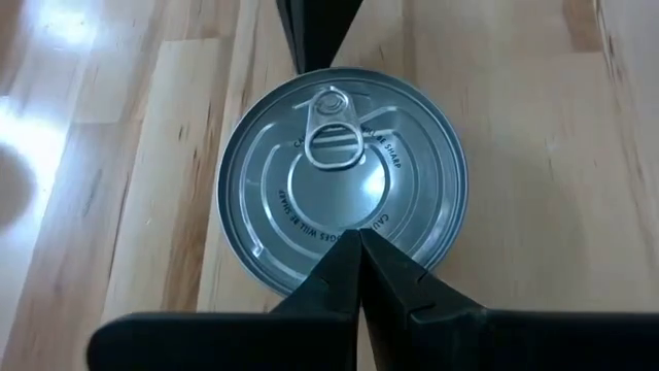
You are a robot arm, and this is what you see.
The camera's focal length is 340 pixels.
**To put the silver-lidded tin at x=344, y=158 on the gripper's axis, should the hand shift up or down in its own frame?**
The gripper should go up.

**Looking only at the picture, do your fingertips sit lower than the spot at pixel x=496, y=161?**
Yes.

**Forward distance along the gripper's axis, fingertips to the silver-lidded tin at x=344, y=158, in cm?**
1.5 cm ahead.

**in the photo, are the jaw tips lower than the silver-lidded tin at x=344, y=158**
Yes.

